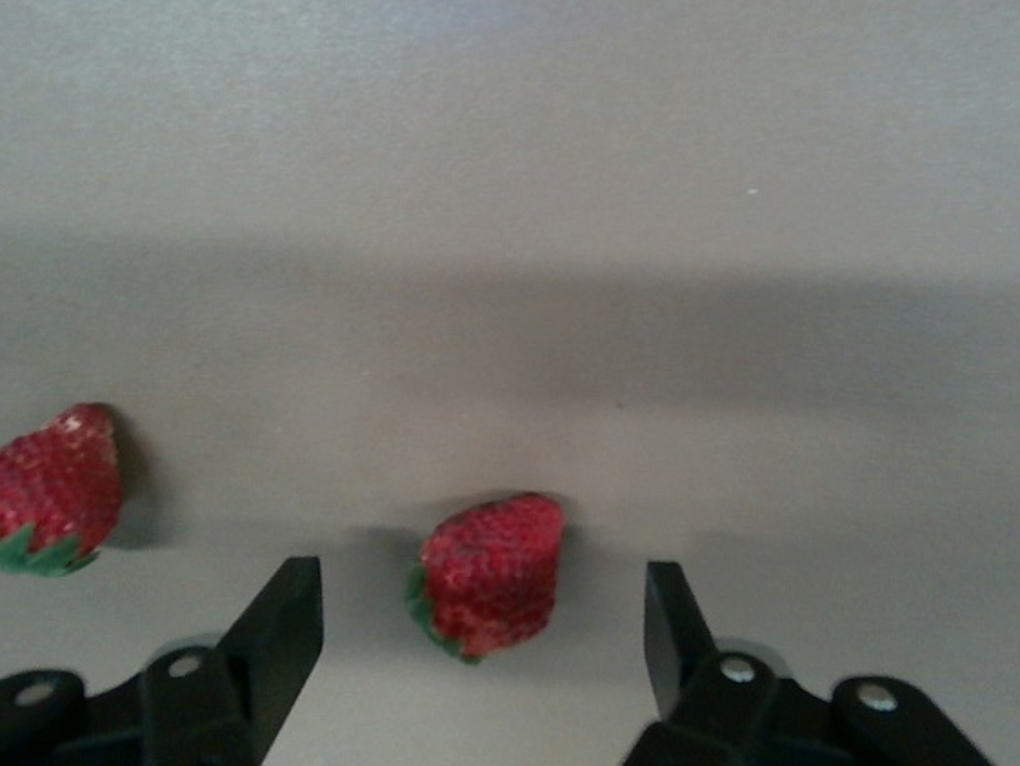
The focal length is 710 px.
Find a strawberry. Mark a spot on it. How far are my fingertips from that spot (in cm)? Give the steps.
Where the fingertips would meet: at (489, 588), depth: about 16.4 cm
Strawberry: at (40, 506), depth: about 14.8 cm
Ahead = object depth - fingertip depth = 14.8 - 16.4 = -1.6 cm
Right of the fingertips: about -9.5 cm
Down from the fingertips: about -2.3 cm
Straight-line distance = sqrt(ahead^2 + right^2 + down^2) = sqrt((-1.6)^2 + (-9.5)^2 + (-2.3)^2) = 9.9 cm
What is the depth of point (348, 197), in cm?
15.5
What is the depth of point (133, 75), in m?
0.150
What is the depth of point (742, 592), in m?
0.175
